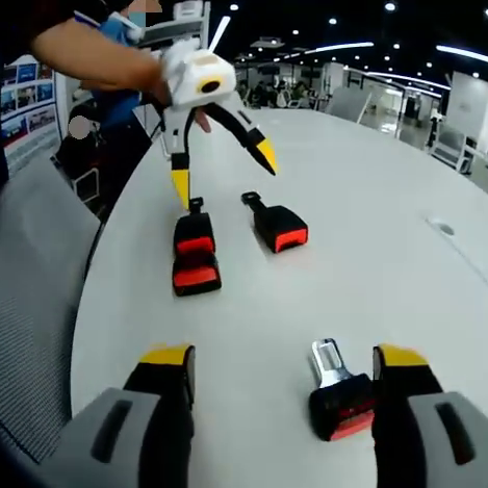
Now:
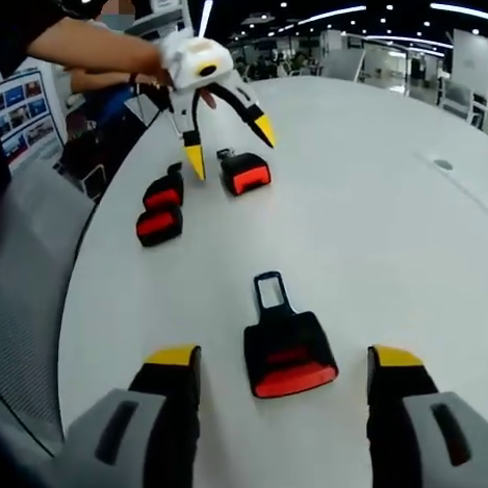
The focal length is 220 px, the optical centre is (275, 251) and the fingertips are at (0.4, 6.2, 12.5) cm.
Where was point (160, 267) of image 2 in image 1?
[201, 323]
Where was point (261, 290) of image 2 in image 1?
[318, 354]
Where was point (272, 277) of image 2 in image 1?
[327, 343]
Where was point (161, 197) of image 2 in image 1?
[195, 243]
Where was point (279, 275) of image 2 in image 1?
[333, 341]
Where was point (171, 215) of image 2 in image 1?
[213, 270]
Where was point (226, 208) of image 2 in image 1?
[263, 264]
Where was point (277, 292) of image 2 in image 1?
[334, 357]
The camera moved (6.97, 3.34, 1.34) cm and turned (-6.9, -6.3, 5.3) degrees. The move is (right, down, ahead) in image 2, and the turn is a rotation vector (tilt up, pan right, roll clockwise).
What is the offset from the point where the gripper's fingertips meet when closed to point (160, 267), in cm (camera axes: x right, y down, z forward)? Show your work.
Same point in image 1: (201, 323)
Lens distortion: too large to triangulate
Estimated depth ≈ 19.7 cm
Right of the camera ≈ -11.3 cm
Down from the camera ≈ 1.6 cm
Offset = (right, down, depth) − fingertips = (-11.3, 1.6, 19.7) − (0.4, 6.2, 12.5) = (-11.7, -4.6, 7.2) cm
Between the fingers? no
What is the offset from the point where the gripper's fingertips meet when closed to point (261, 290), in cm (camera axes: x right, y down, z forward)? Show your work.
Same point in image 1: (318, 354)
Lens distortion: noticeable, but triangulation still works here
With the camera's turn undone = (318, 354) rotated by (6.9, 6.3, -5.3) degrees = (349, 320)
Parallax in x = 349 − 261 = 88 px
Pixels from centre = 349 − 275 = 74 px
Depth = (focal length × move right − pixels from centre × move ahead) / parallax = (220 × 6.97 − 74 × 1.34) / 88 = (1533.4 − 99.16) / 88 = 1434.24 / 88 = 16.3 cm
Right of the camera = (x − centre x) × depth / focal length = (261 − 275) × 16.3 / 220 = -1.0 cm
Down from the camera = (y − centre y) × depth / focal length = (290 − 251) × 16.3 / 220 = 2.9 cm
Offset = (right, down, depth) − fingertips = (-1.0, 2.9, 16.3) − (0.4, 6.2, 12.5) = (-1.4, -3.3, 3.8) cm
Between the fingers? no
